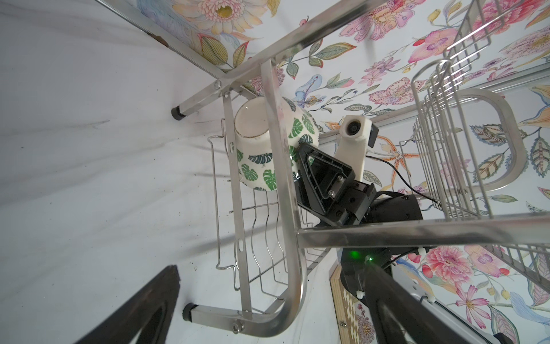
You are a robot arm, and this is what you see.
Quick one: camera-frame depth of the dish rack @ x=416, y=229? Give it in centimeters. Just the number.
11.6
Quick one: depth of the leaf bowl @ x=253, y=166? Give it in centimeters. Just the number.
21.4
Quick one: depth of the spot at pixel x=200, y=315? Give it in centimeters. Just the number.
20.5
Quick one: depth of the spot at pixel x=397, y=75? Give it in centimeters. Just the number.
52.1
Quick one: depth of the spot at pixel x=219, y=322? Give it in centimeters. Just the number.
18.9
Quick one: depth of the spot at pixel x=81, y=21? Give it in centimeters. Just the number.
19.1
